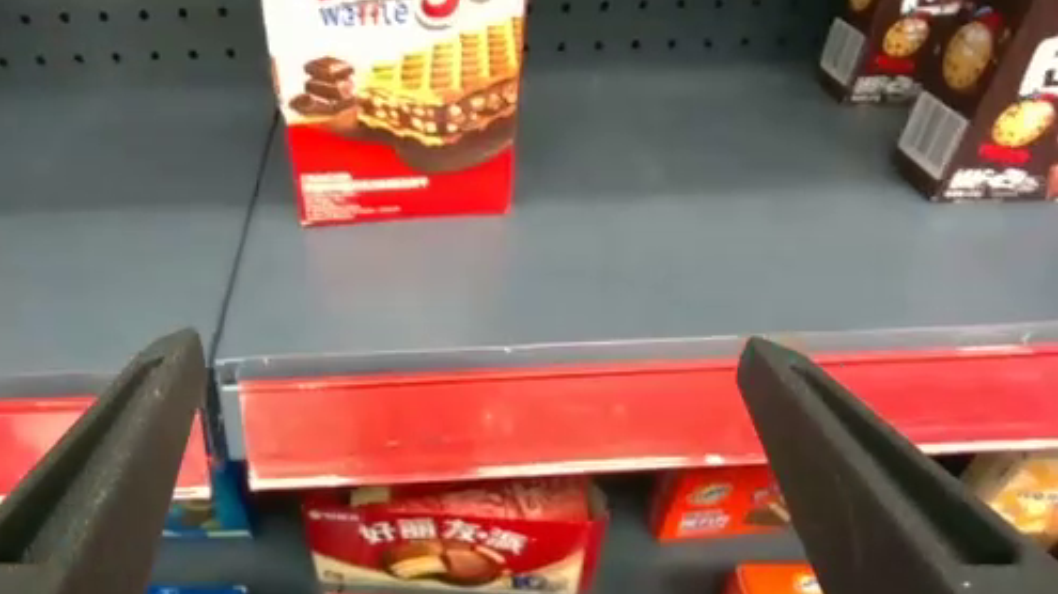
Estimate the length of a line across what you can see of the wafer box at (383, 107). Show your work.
Actual size ≈ 10.3 cm
Edges: (281, 107), (516, 107)
Apparent size = 516 - 281 = 235 px
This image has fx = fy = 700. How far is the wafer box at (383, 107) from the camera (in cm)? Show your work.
Distance = focal length · actual size / apparent size = 700 · 10.3 / 235 = 30.7 cm
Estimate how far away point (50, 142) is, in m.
0.407
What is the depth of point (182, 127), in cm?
42.2
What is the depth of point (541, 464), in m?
0.272
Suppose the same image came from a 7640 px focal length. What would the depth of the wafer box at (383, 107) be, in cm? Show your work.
Distance = focal length · actual size / apparent size = 7640 · 10.3 / 235 = 334.9 cm
